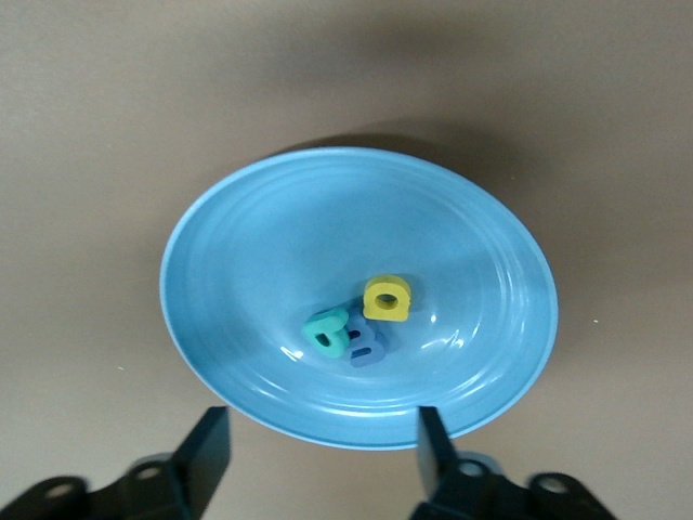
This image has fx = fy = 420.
The spot at pixel column 217, row 313 lies at roughly 23.3 centimetres from the camera.
Looking through the camera, the round blue plate at column 238, row 249 is about 21.3 centimetres away.
The spot at pixel column 82, row 497 and the round blue plate at column 238, row 249 are 12.9 centimetres apart.
The estimated distance from the spot at pixel column 180, row 307 to the spot at pixel column 293, row 404 is 9.6 centimetres.
